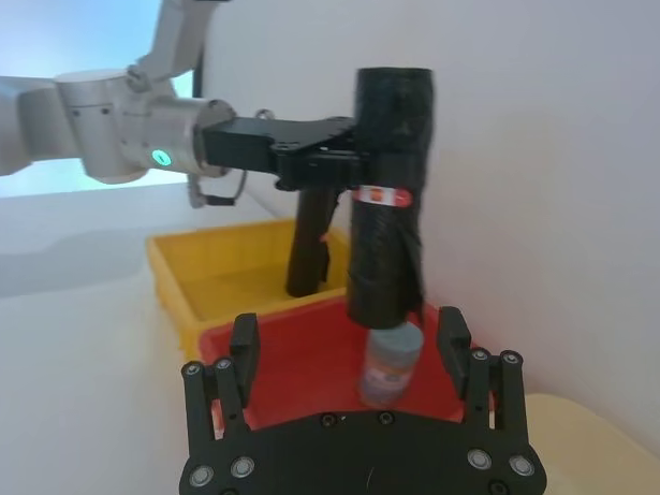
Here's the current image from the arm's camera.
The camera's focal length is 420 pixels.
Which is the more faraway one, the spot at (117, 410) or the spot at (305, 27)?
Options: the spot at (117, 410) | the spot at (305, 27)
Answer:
the spot at (305, 27)
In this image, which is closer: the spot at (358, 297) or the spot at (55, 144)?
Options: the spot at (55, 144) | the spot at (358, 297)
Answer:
the spot at (358, 297)
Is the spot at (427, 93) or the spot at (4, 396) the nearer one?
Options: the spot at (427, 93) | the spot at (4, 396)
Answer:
the spot at (427, 93)
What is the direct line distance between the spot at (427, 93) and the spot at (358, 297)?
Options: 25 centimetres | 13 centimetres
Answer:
13 centimetres
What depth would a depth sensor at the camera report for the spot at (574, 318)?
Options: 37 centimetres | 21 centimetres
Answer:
37 centimetres
